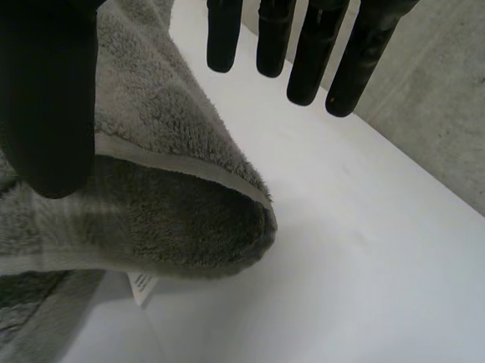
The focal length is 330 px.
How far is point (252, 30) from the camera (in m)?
0.81
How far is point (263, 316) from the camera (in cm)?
17.3
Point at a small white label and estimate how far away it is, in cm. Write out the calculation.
Location: (143, 284)
Opposite edges: (129, 280), (149, 292)
Size in pixels = √((149 − 129)² + (292 − 280)²) = 23 px
Physical size ≈ 1.1 cm
Distance from the camera = focal length × physical size / size in pixels = 330 × 1.1 / 23 = 15.8 cm
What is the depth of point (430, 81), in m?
0.54
